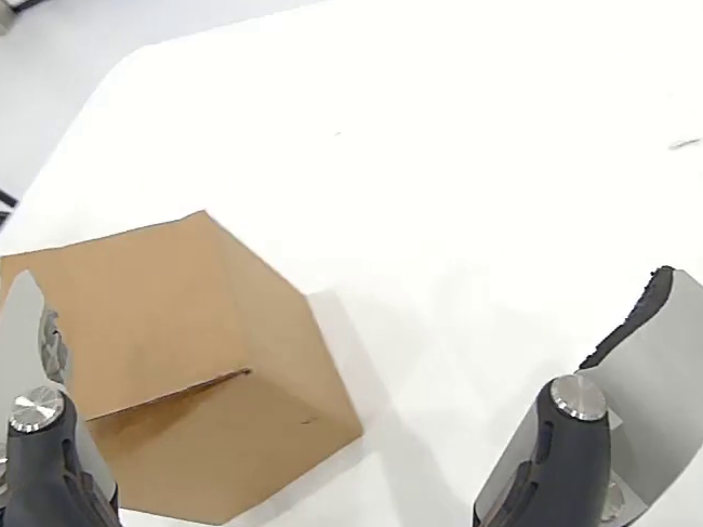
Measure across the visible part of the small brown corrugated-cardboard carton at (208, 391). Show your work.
Physical size ≈ 12.2 cm
Endpoints: (122, 234), (266, 497)
Size in pixels = sqrt((266 - 122)^2 + (497 - 234)^2) = 300 px
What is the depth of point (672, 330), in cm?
8.1
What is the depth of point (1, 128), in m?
2.62
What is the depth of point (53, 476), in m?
0.08
